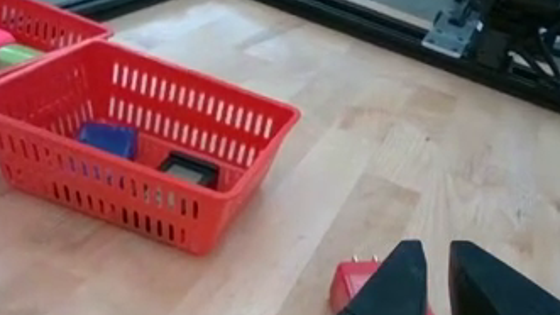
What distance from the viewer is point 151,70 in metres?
0.391

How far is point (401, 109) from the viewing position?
0.531m

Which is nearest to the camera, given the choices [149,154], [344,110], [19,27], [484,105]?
[149,154]

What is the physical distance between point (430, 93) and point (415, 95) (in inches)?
0.94

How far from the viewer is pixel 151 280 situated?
30.2 centimetres

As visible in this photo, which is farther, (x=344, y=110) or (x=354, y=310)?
(x=344, y=110)

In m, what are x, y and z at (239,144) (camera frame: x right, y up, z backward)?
(-0.026, 0.009, -0.386)

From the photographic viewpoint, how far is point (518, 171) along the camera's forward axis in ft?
1.535

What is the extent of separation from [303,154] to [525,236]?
0.594 ft

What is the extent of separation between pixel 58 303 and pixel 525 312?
0.258 meters

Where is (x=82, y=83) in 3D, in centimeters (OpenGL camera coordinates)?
(-12.7, 4.9, -39.0)

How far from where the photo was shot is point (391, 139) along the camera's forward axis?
0.477 m

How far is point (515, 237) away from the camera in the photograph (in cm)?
38.5

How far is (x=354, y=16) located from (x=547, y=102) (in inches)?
10.27

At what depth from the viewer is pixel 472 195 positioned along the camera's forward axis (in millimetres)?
423

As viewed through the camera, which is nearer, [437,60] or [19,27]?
[19,27]

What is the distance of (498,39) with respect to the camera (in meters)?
0.619

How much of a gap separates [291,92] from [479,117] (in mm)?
200

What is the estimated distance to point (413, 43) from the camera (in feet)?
2.142

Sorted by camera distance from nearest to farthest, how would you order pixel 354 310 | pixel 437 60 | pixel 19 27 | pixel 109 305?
pixel 354 310, pixel 109 305, pixel 19 27, pixel 437 60

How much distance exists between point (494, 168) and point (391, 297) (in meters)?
0.427

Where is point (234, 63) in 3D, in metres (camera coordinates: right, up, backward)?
(-0.041, 0.090, -0.543)

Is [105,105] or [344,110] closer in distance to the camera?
[105,105]
